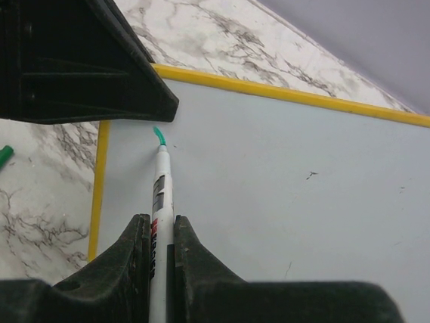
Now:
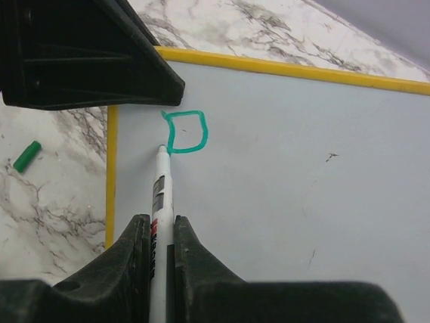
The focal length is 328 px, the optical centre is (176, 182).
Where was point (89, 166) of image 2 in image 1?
[64, 173]
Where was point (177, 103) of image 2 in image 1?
[171, 119]
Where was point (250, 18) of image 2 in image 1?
[226, 32]
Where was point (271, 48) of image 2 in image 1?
[246, 62]
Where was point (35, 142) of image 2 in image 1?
[7, 147]
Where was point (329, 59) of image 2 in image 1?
[299, 76]
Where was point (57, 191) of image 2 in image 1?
[30, 198]
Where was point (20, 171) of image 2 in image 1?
out of view
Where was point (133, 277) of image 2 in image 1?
on the gripper
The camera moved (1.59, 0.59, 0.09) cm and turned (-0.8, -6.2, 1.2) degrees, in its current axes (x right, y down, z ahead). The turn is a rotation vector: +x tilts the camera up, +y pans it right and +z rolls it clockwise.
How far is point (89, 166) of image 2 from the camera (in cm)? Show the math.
Same point in image 1: (64, 173)
Lens distortion: small
With the camera's turn undone = (64, 173) rotated by (0.8, 6.2, -1.2) degrees = (102, 171)
Shift in x = 102 − 89 = 13 px
Pixels from centre = 102 − 176 = -74 px
Depth = (focal length × move right − pixels from centre × move ahead) / shift = (328 × 1.59 − (-74) × 0.09) / 13 = (521.52 − (-6.66)) / 13 = 528.18 / 13 = 40.6 cm
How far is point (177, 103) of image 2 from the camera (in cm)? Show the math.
Same point in image 1: (171, 119)
Lens distortion: small
With the camera's turn undone = (171, 119) rotated by (0.8, 6.2, -1.2) degrees = (205, 114)
Shift in x = 205 − 177 = 28 px
Pixels from centre = 205 − 176 = 29 px
Depth = (focal length × move right − pixels from centre × move ahead) / shift = (328 × 1.59 − 29 × 0.09) / 28 = (521.52 − 2.61) / 28 = 518.91 / 28 = 18.5 cm
